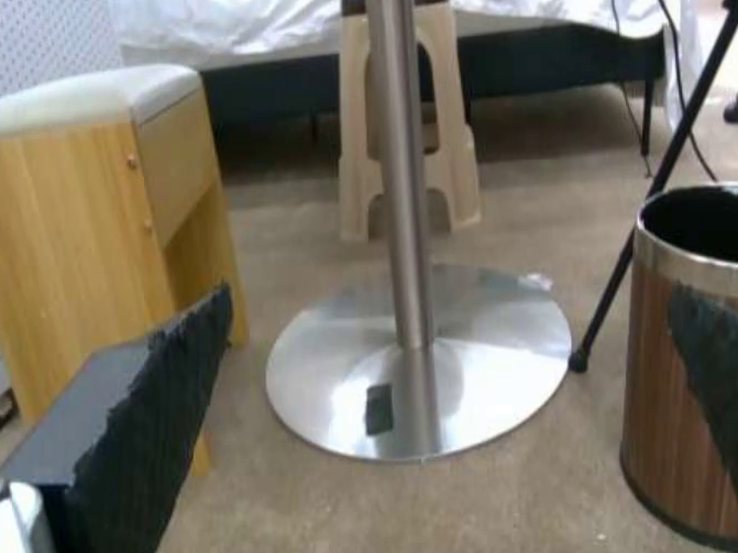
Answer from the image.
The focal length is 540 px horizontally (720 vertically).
Give the depth of the spot at <315, 287> relative to the camera. A rough figure will do. Tell me briefly. Answer: About 1.2 m.
At what distance from the camera does the spot at <553, 98> appear? A rough figure will do. Tell me briefly. Answer: Close to 2.5 m.
What's the distance from my viewpoint to the spot at <533, 124>? A rough figure will do. Tell me briefly. Answer: The camera is 2.2 m from the spot at <533, 124>.
How far off is the spot at <533, 124> from the spot at <553, 98>? A rough figure will do. Tell me briefly. Answer: That's roughly 0.4 m.
Of the spot at <696, 526> and the spot at <409, 266>, which sits deeper in the scene? Tell me briefly. Answer: I think the spot at <409, 266>.
Estimate how far from the lens the spot at <316, 336> is. A rough figure will do. Tell me briefly. Answer: The depth is 1.0 m.
What distance is the spot at <703, 139> from the camera at? A rough figure will do. Tell me briefly. Answer: Looks like 1.7 m.
